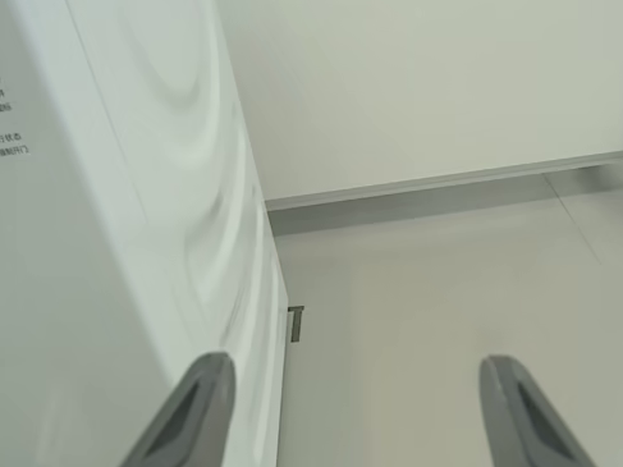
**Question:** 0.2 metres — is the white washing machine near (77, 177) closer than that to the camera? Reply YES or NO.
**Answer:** NO

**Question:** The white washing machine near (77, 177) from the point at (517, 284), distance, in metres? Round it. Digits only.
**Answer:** 0.68

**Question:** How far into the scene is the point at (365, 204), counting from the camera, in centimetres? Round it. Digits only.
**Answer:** 114

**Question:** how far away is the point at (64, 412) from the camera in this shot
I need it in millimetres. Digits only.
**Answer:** 381

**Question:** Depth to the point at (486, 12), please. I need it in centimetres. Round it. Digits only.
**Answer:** 88

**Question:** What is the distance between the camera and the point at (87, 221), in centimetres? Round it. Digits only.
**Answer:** 32

